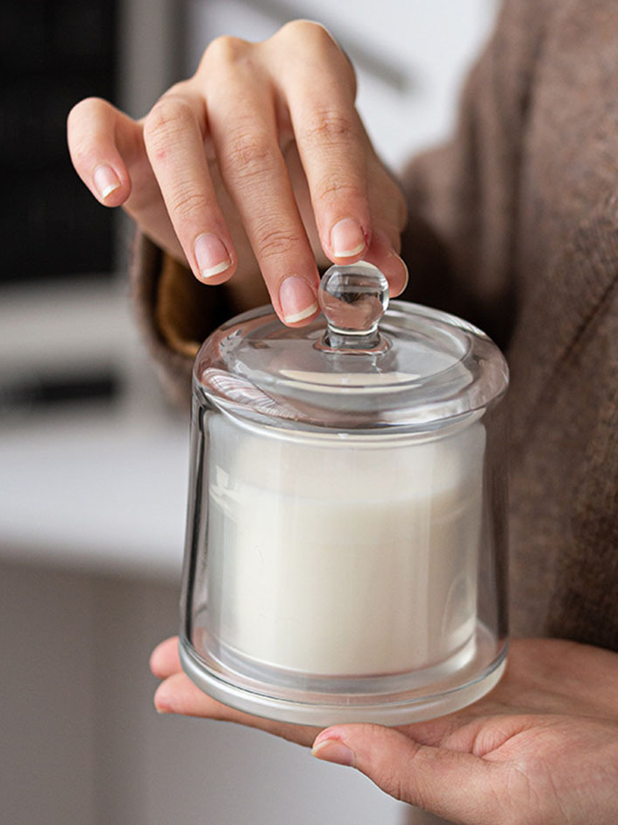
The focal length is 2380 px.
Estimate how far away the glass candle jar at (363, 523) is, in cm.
68.6
